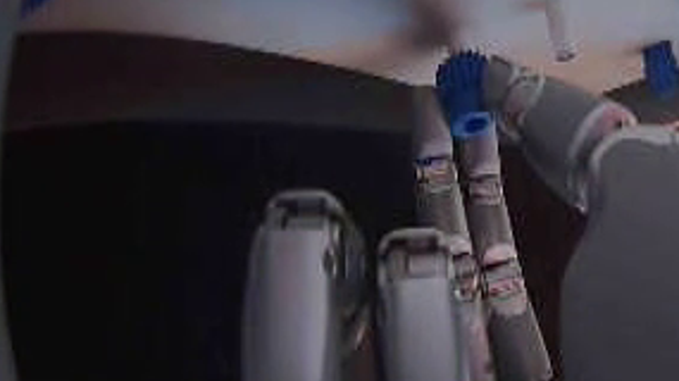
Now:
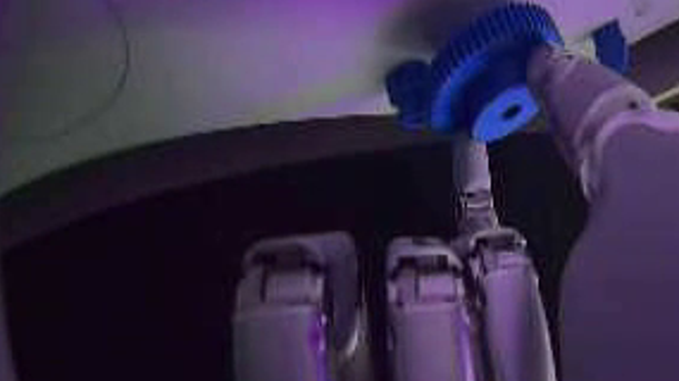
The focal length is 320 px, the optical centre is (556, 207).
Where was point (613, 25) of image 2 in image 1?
[666, 45]
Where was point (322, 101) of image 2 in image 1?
[353, 45]
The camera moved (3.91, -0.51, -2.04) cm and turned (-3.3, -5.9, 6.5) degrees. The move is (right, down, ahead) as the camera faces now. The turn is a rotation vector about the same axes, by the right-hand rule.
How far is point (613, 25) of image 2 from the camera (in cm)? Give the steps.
Same point in image 1: (666, 45)
Lens distortion: too large to triangulate
Depth by eye ≈ 18.4 cm
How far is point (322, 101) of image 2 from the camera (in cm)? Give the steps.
Same point in image 1: (353, 45)
Lens distortion: too large to triangulate
Depth by eye ≈ 12.0 cm
